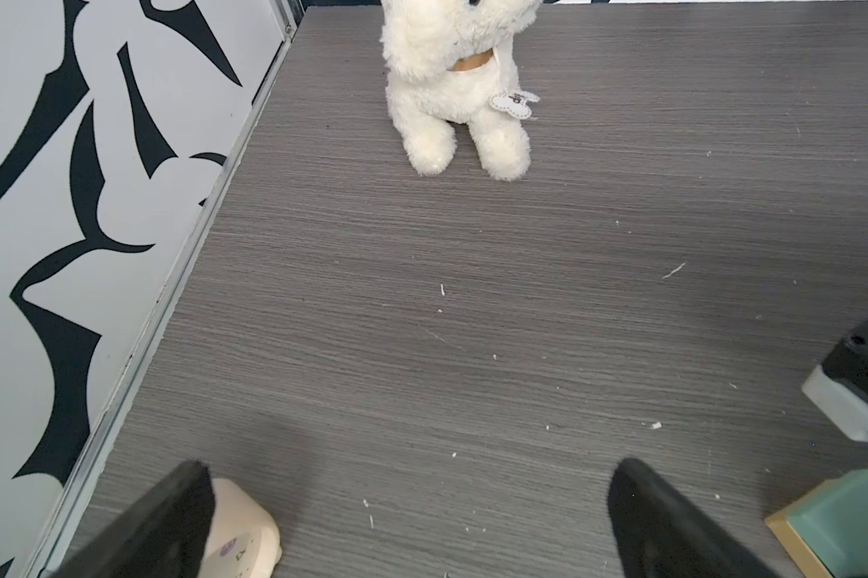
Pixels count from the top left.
sideways alignment to the small cream gadget at pixel (239,562):
96 millimetres to the left
Hand cam up/down from the gripper's centerline for the small cream gadget at pixel (239,562):
down
fingertip plane to the small cream gadget at pixel (239,562):
78 millimetres
